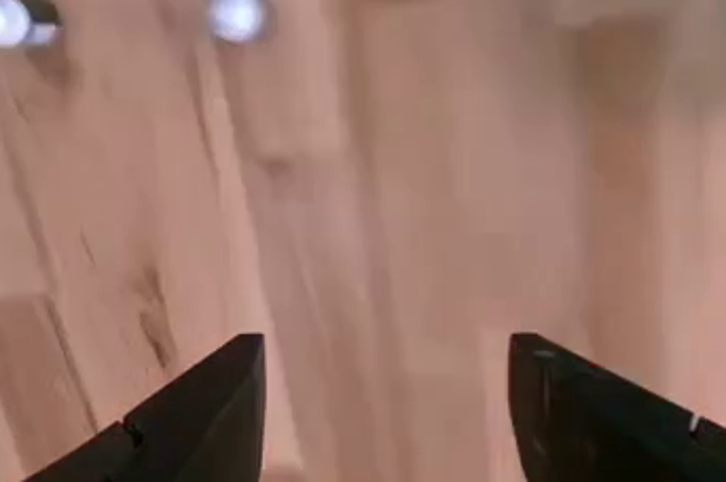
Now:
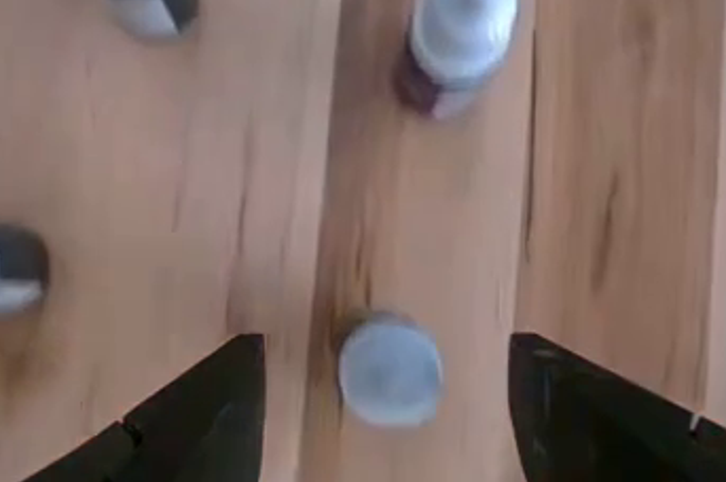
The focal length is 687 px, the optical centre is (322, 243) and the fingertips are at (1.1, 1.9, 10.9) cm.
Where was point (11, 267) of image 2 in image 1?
[38, 17]
